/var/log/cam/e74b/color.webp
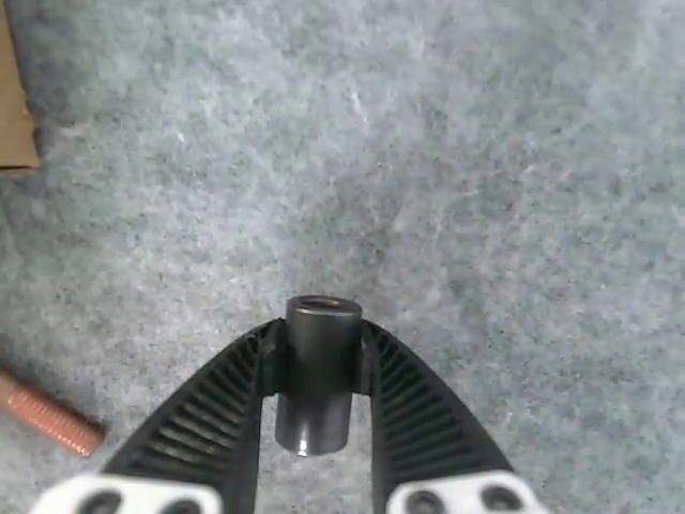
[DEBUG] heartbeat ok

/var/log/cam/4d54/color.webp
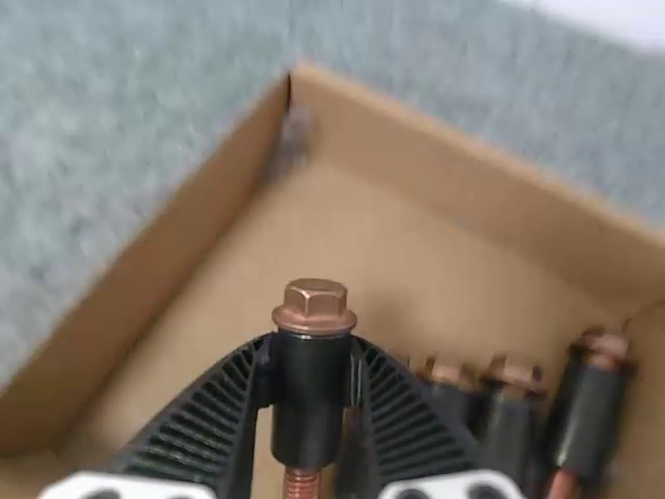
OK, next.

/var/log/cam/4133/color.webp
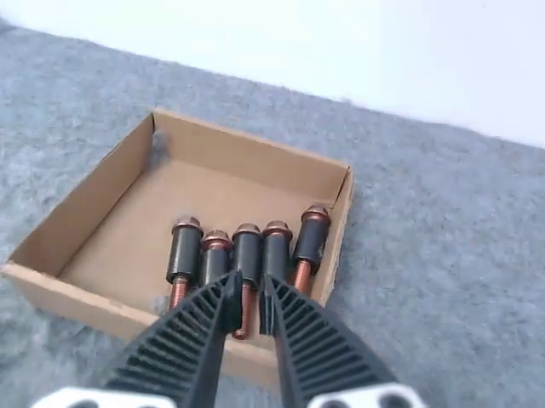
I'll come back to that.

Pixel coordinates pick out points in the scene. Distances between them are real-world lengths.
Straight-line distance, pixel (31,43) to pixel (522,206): 49.0 centimetres.
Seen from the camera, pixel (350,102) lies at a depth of 39.4 centimetres.
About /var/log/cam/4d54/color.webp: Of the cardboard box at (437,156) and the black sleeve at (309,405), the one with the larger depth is the cardboard box.
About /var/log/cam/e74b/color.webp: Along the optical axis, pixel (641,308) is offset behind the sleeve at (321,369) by 2.5 centimetres.
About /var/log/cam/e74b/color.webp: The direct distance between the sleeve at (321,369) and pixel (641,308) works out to 9.7 centimetres.
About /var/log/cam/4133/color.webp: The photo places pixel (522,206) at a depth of 31.7 centimetres.
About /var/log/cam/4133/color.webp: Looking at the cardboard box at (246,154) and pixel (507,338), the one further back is the cardboard box at (246,154).
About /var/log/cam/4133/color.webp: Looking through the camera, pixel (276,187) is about 29.4 centimetres away.
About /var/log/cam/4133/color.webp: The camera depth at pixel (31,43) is 39.2 centimetres.
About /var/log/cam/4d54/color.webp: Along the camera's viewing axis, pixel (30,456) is 13.4 centimetres out.
